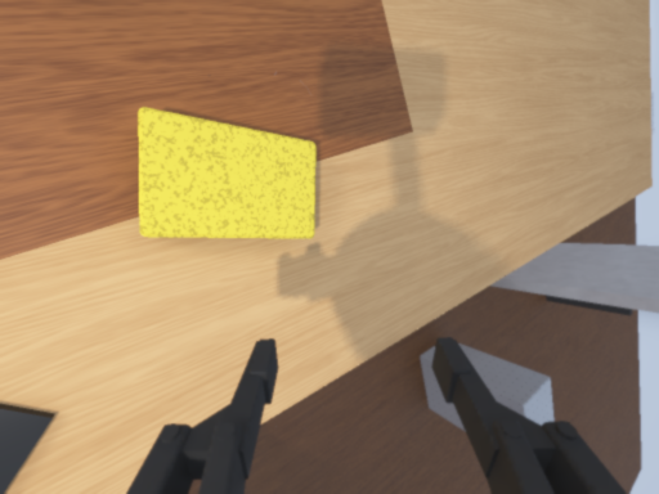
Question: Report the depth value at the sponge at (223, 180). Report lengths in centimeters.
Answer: around 18.0 centimeters

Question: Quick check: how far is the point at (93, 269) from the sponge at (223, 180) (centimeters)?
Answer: around 9.2 centimeters

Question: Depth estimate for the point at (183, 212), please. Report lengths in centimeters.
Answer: around 17.0 centimeters

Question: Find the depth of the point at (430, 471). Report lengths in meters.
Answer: around 1.617 meters

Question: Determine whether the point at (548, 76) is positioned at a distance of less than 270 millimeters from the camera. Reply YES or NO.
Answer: NO

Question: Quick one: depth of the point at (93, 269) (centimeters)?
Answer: around 17.1 centimeters

